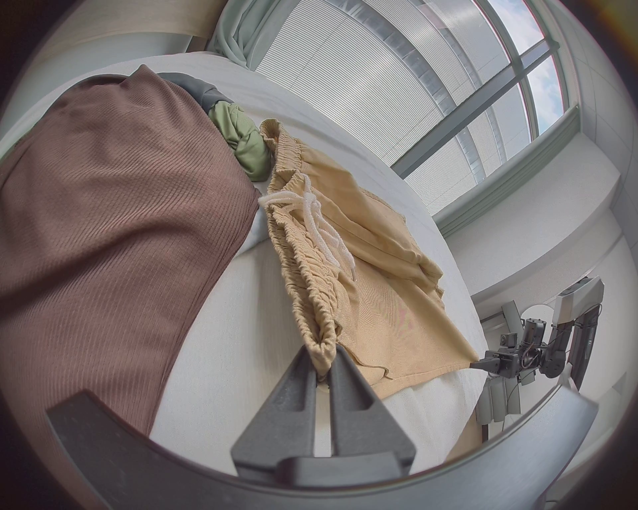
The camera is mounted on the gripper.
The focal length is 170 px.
From where the picture was taken, the point at (170,237) is about 0.085 metres away.
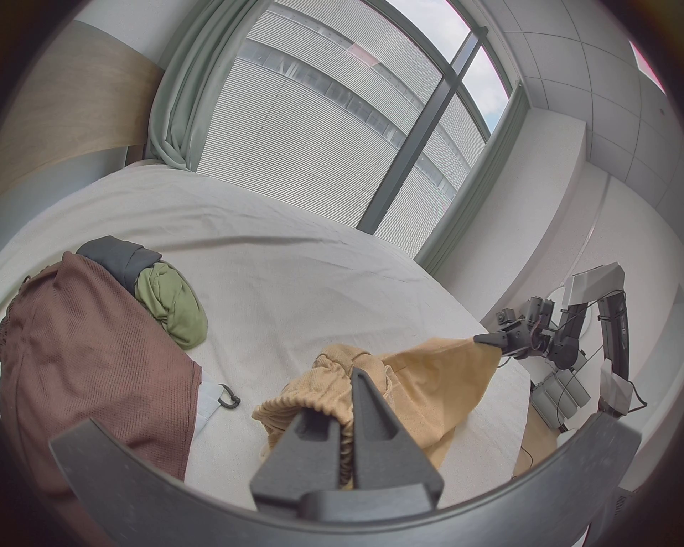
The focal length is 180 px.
From where the picture was taken, the point at (359,220) is about 1.525 metres away.
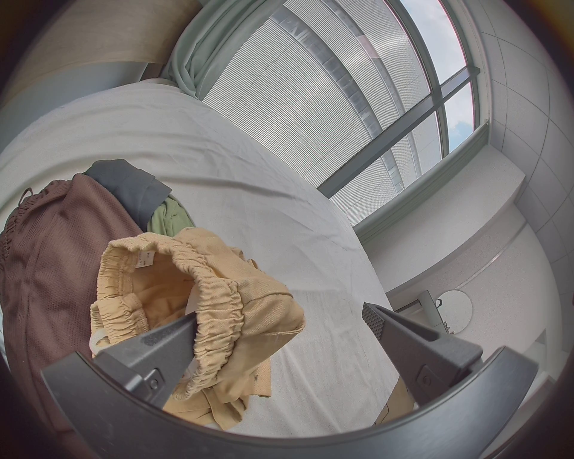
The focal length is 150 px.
From where the picture was taken, the point at (332,137) is about 1.137 metres away.
